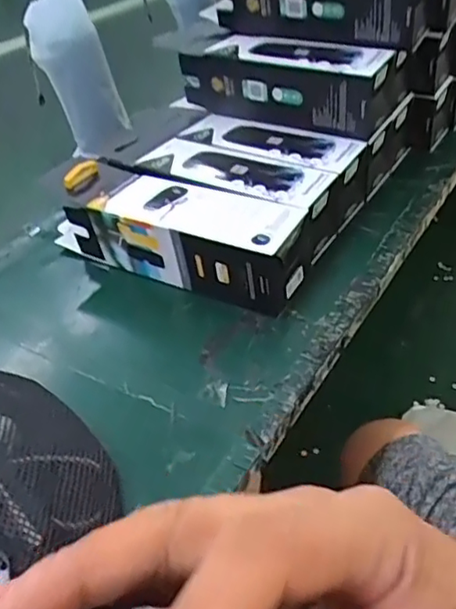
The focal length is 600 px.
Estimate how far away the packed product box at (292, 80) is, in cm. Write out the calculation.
Opposite edges: (180, 68), (406, 94)
Real span ~ 26.6 cm
Span in the image = sqrt((406 - 180)**2 + (94 - 68)**2) = 227 px
Depth = focal length * real span / span in the image = 600 * 26.6 / 227 = 70.3 cm
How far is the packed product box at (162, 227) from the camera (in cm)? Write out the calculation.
Opposite edges: (47, 185), (310, 251)
Real span ~ 27.0 cm
Span in the image = sqrt((310 - 47)**2 + (251 - 185)**2) = 271 px
Depth = focal length * real span / span in the image = 600 * 27.0 / 271 = 59.8 cm
